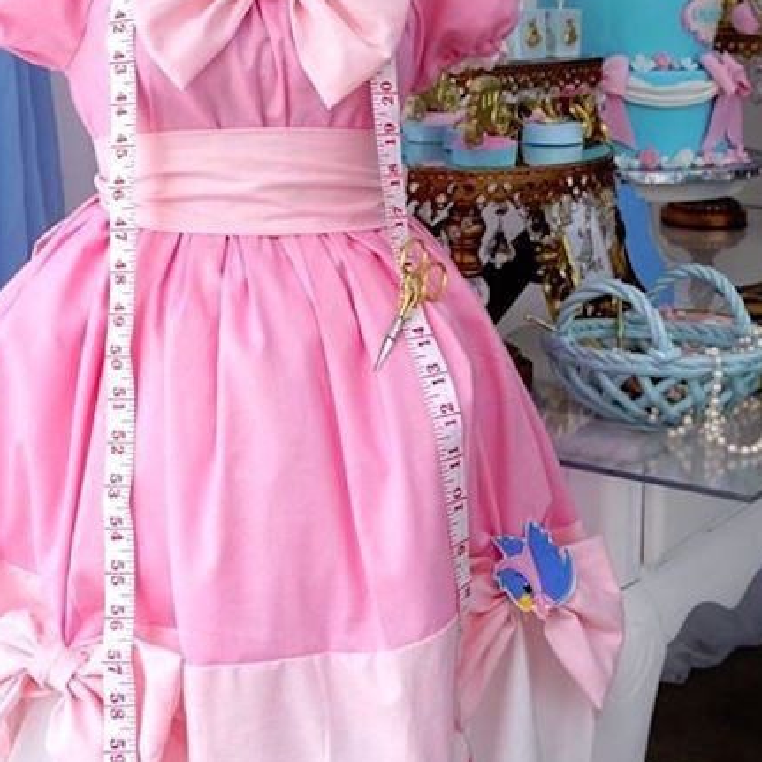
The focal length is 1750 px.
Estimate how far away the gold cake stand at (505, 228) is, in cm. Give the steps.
Edges: (413, 214), (618, 214)
True span ≈ 18.8 cm
Apparent span = 618 - 413 = 205 px
Depth = focal length · true span / apparent span = 1750 · 18.8 / 205 = 160.5 cm
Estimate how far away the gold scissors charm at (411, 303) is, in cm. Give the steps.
Edges: (408, 240), (381, 368)
True span ≈ 7.4 cm
Apparent span = √((408 - 381)² + (368 - 240)²) = 131 px
Depth = focal length · true span / apparent span = 1750 · 7.4 / 131 = 98.9 cm
